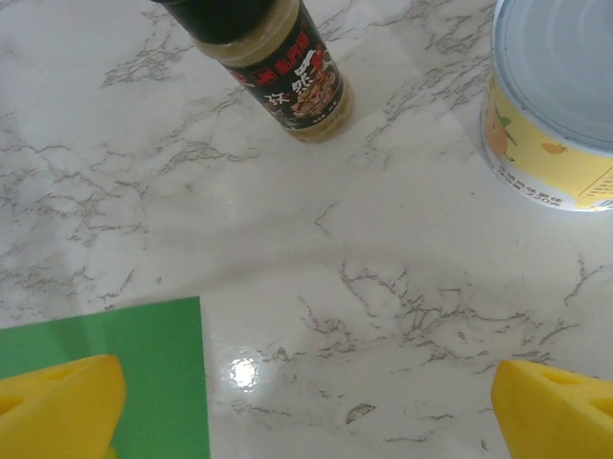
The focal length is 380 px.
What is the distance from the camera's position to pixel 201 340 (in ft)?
0.639

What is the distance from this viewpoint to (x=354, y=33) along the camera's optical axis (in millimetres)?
192

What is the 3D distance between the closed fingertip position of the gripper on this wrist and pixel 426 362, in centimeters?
8.0

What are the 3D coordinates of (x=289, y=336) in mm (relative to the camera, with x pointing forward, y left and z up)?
(178, 8, -49)

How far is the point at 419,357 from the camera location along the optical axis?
0.511 feet

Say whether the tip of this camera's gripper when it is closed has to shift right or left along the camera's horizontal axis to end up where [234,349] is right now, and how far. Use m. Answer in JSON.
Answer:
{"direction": "left", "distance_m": 0.036}

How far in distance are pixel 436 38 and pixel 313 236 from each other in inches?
4.32

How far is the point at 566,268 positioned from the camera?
0.142m

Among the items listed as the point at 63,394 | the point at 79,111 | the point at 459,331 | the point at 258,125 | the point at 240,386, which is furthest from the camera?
the point at 79,111

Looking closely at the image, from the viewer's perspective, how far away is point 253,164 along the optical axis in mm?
201

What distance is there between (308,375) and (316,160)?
0.337 feet

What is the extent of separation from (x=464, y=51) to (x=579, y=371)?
0.460 feet

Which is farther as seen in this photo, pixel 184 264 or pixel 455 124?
pixel 184 264

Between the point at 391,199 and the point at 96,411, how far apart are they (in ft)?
0.441

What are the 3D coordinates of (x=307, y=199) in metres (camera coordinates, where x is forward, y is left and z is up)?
(0.186, -0.001, 0.016)

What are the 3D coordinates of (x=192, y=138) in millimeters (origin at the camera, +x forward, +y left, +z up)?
(220, 67, 55)

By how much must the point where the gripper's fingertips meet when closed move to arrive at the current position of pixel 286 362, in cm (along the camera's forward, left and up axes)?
(8.3, 1.0, -2.5)

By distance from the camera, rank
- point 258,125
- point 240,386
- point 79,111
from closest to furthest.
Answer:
point 240,386
point 258,125
point 79,111

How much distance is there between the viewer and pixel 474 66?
167 mm

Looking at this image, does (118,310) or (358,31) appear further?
(118,310)

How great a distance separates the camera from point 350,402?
0.534ft

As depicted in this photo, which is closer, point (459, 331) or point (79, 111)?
point (459, 331)

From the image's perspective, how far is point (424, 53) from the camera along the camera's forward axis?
0.177 metres

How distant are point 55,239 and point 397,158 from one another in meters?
0.226

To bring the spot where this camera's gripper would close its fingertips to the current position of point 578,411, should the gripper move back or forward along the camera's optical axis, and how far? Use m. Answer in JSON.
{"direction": "back", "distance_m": 0.027}

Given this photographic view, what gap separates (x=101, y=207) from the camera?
0.238 m

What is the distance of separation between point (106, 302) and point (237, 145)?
0.122 meters
